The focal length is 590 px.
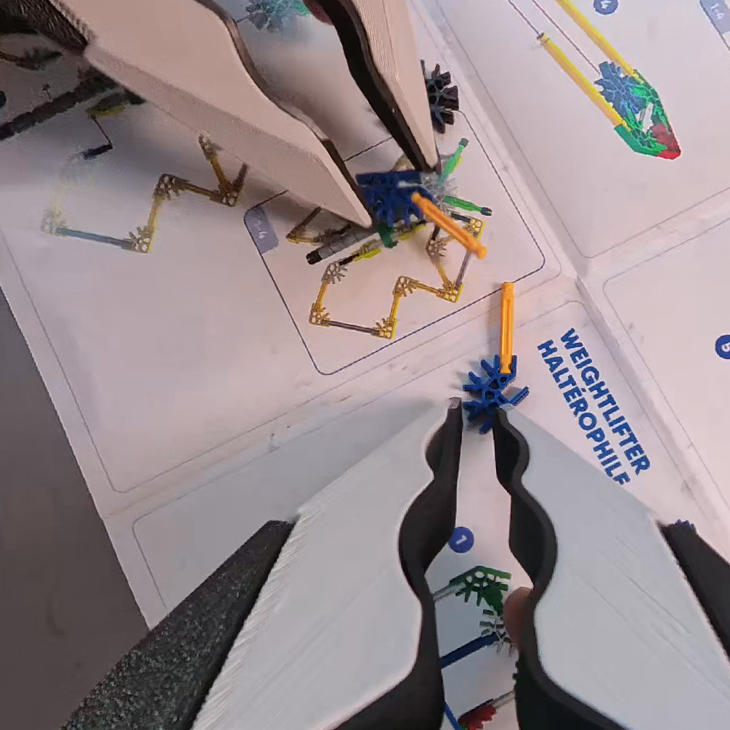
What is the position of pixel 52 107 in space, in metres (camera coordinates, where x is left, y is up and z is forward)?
(0.086, 0.070, 0.211)

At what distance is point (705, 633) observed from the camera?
0.064 m

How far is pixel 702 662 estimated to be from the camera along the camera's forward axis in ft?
0.199

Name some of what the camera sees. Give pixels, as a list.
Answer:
- loose black toothed connector (439, 92)

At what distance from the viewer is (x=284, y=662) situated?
7.1 cm

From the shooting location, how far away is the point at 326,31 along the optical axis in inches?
7.88

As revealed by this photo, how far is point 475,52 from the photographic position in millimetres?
188

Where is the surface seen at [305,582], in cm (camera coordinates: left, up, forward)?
(0.8, -3.2, 8.4)

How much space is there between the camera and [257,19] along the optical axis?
0.206m

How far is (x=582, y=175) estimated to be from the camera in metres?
0.170

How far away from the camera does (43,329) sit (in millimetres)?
189
